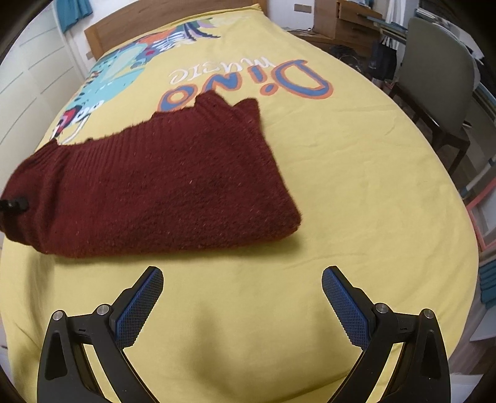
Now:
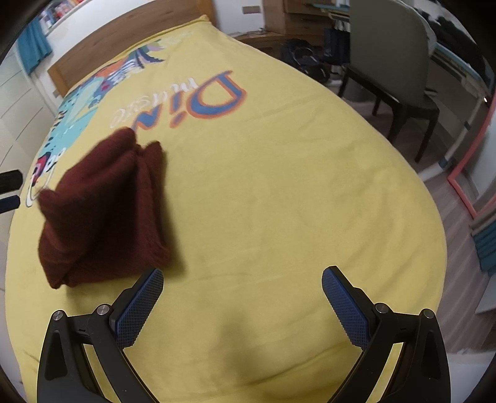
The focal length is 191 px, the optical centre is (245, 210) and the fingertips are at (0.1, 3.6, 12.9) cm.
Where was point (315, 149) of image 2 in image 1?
[403, 153]
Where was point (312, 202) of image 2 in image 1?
[408, 198]
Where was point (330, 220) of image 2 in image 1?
[420, 217]
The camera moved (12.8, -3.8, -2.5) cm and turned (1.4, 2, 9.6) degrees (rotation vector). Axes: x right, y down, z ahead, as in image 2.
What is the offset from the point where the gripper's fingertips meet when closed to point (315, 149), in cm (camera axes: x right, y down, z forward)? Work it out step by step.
Match in image 1: (403, 153)
Lens distortion: too large to triangulate
Estimated depth ~ 25.9 cm
Right of the camera ~ 10.3 cm
Down from the camera ~ -9.1 cm
From the fingertips = (right, down, depth) - fingertips = (10.3, -9.1, 25.9) - (0.1, 3.6, 12.9) = (10.2, -12.7, 13.0) cm
Would the fingertips close on that exact spot? no
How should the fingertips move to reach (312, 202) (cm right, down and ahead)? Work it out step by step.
Match in image 1: (408, 198)
Lens distortion: too large to triangulate
Estimated depth ~ 22.1 cm
Right of the camera ~ 8.1 cm
Down from the camera ~ -1.0 cm
From the fingertips = (right, down, depth) - fingertips = (8.1, -1.0, 22.1) - (0.1, 3.6, 12.9) = (8.0, -4.6, 9.2) cm
Would the fingertips close on that exact spot? no
